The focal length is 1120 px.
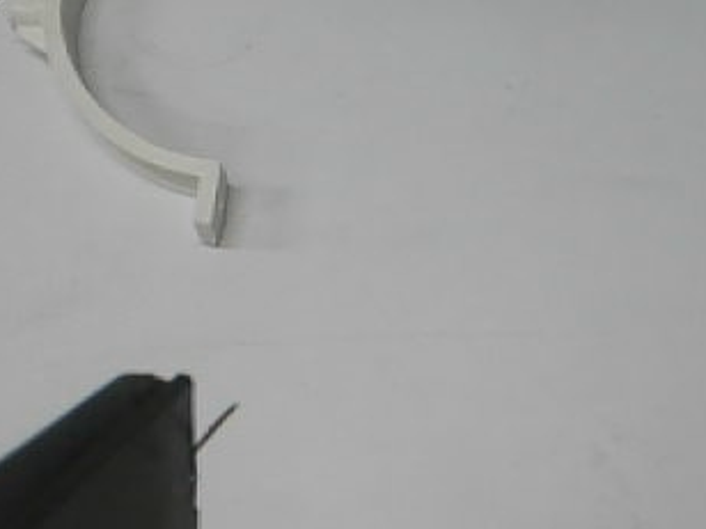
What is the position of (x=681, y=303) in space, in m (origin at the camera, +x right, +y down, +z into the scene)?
(0.104, 0.013, 0.350)

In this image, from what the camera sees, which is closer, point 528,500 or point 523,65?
point 528,500

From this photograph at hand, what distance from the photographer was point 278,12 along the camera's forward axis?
0.387m

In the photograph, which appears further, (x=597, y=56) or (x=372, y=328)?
(x=597, y=56)

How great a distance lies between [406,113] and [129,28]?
0.320 feet

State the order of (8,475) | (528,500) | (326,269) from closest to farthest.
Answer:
(8,475) < (528,500) < (326,269)

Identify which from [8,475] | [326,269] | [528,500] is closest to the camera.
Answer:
[8,475]

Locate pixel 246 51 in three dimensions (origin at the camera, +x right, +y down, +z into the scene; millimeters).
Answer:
(-36, -72, 383)

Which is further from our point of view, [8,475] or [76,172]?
[76,172]

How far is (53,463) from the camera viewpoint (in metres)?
0.096

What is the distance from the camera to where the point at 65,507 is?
9.2 centimetres

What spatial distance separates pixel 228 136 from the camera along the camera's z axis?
374 millimetres

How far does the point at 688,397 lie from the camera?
0.341 metres

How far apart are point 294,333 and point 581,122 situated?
11.7 cm

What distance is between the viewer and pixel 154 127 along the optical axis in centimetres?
37.6

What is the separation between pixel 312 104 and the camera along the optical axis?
14.82 inches

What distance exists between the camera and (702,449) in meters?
0.336

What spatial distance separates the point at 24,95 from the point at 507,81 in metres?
0.158

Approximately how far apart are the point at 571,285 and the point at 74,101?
16.4cm

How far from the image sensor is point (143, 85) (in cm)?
38.1

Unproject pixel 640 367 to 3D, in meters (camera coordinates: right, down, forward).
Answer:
(0.089, 0.032, 0.345)

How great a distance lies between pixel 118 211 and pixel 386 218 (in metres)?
0.084

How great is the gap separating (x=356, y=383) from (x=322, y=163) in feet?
0.241
